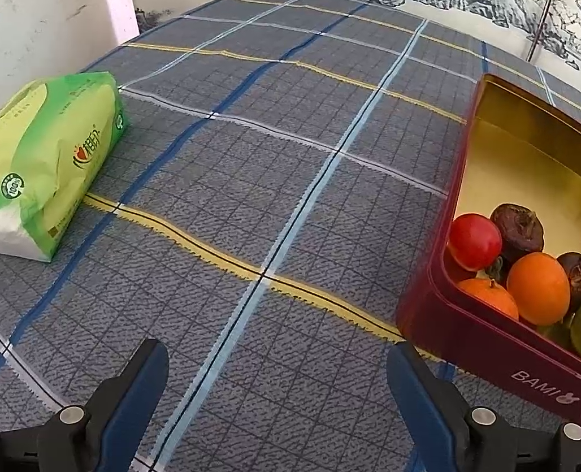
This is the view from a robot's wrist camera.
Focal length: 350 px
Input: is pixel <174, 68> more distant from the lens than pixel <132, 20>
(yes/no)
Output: no
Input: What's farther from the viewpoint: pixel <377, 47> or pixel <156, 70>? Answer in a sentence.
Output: Of the pair pixel <377, 47> and pixel <156, 70>, the one farther out is pixel <377, 47>.
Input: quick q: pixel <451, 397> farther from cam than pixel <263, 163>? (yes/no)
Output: no
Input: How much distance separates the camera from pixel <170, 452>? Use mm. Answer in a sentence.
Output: Seen from the camera, pixel <170, 452> lies at a depth of 119mm.
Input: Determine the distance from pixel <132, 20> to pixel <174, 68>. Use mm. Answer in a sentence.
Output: As the crow flies, pixel <132, 20> to pixel <174, 68> is 732mm.
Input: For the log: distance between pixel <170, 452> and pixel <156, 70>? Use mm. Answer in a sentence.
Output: Between pixel <170, 452> and pixel <156, 70>, the distance is 332mm.
